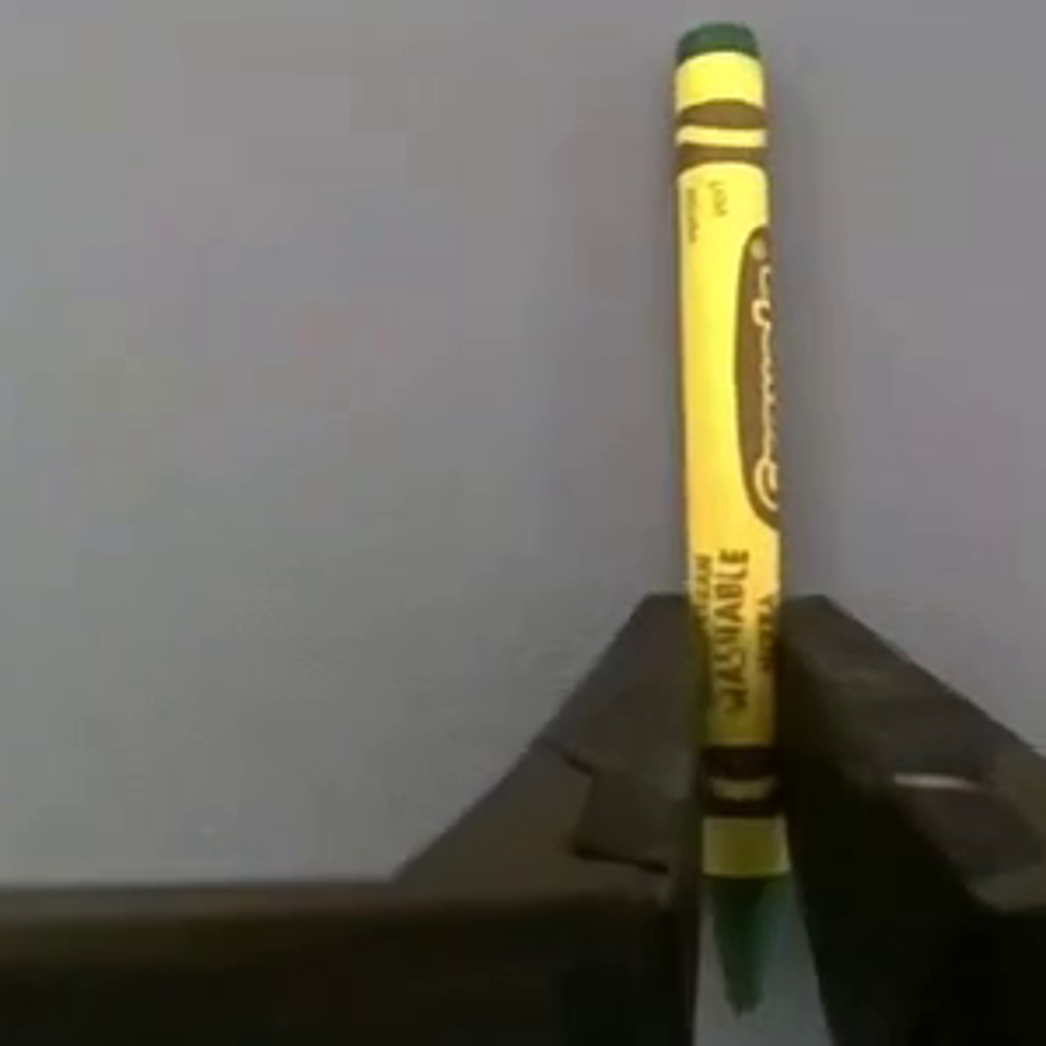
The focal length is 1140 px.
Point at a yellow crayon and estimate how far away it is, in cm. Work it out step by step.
Location: (718, 61)
Endpoints: (719, 25), (743, 879)
Size in the image = √((743 - 719)² + (879 - 25)²) = 854 px
Actual size ≈ 7.4 cm
Depth = focal length · actual size / size in the image = 1140 · 7.4 / 854 = 9.9 cm
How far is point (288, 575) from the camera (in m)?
0.104
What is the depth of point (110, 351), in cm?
10.8
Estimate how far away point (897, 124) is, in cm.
10.5
